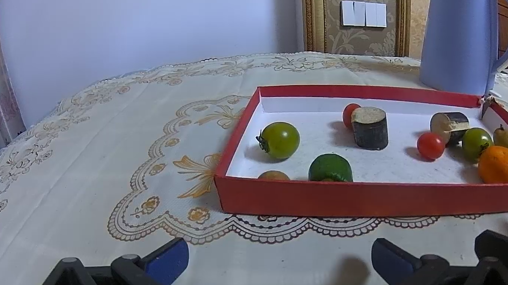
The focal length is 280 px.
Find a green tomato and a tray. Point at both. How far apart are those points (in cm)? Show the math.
Green tomato: pixel (278, 139), depth ≈ 23.3 cm
Tray: pixel (403, 188), depth ≈ 16.5 cm
Offset across the image ≈ 8.8 cm
Depth offset = 23.3 − 16.5 = 6.8 cm
Distance = √(offset across the image² + depth offset²) = √(8.8² + 6.8²) = 11.1 cm
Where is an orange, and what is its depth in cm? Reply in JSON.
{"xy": [500, 165], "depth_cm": 18.2}
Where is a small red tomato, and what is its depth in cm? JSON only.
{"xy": [429, 144], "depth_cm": 22.9}
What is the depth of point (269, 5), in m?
0.819
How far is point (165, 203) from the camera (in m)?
0.205
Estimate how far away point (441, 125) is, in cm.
24.9
